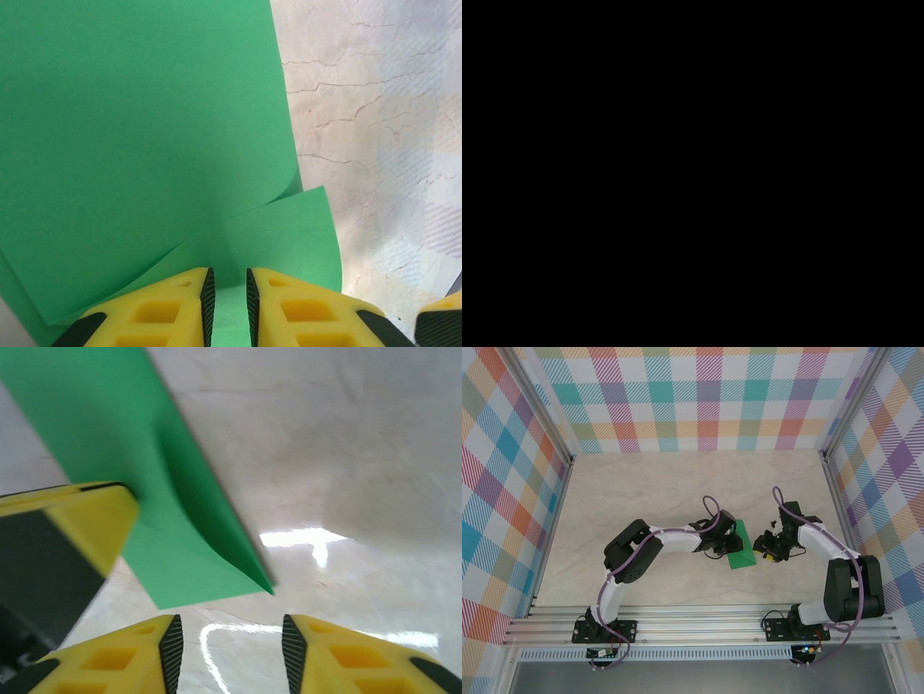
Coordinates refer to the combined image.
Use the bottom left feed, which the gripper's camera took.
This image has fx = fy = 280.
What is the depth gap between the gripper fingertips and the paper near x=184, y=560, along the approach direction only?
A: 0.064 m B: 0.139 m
A
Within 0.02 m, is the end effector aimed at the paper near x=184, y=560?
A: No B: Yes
A
